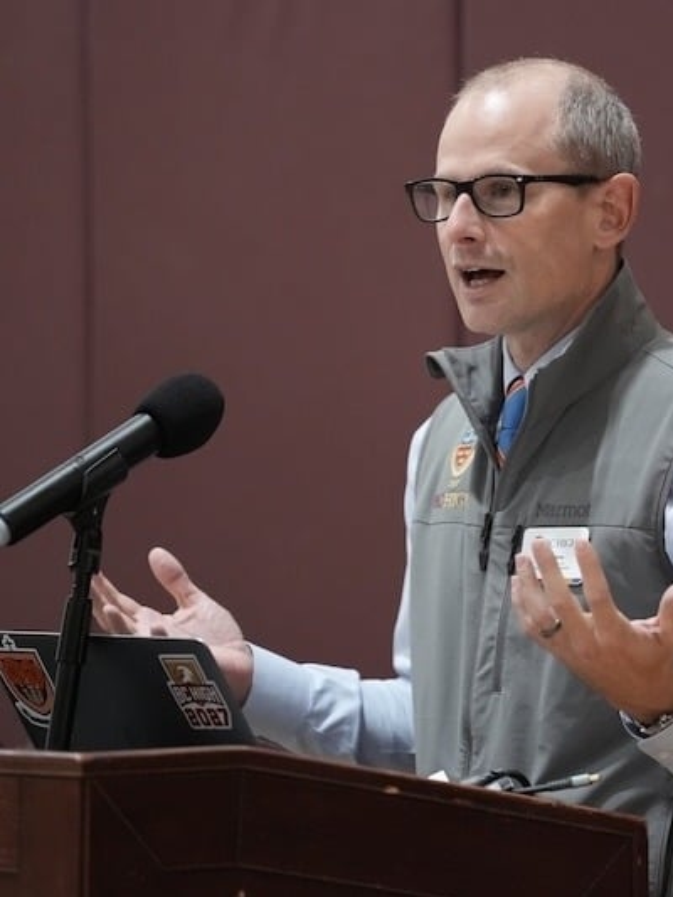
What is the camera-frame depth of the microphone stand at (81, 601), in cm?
640.7
